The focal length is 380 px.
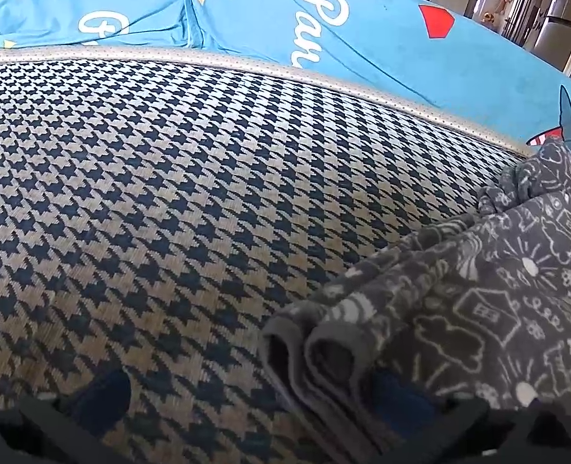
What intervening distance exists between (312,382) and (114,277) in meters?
0.122

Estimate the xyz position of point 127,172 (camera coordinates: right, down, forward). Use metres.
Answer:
(-0.119, -0.048, 0.272)

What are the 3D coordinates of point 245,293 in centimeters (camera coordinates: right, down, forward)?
(-2.2, 3.4, 21.1)

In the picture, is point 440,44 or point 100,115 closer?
point 100,115

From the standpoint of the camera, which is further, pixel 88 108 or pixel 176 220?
pixel 88 108

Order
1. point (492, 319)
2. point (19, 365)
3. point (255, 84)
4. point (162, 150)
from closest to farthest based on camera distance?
1. point (19, 365)
2. point (492, 319)
3. point (162, 150)
4. point (255, 84)

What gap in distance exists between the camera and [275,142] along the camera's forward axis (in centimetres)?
34.5

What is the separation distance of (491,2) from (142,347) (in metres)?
5.379

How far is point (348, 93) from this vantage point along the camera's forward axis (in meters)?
0.484

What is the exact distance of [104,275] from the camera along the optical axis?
0.640 feet

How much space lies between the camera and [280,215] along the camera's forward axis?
0.896ft

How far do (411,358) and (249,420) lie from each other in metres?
0.079

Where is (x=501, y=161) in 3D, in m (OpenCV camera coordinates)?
(0.300, -0.106, 0.467)

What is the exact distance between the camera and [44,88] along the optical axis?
353 millimetres

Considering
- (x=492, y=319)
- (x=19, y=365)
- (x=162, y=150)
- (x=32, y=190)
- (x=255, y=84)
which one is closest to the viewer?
(x=19, y=365)

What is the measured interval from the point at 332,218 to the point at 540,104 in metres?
0.507

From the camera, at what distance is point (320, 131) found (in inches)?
14.77

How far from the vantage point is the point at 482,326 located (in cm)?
18.6

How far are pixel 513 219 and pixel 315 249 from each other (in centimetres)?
16.3

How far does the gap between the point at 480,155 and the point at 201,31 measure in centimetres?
40.2

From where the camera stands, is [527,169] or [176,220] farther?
[527,169]

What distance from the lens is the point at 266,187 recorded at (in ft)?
0.961

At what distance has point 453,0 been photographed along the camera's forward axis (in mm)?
3169
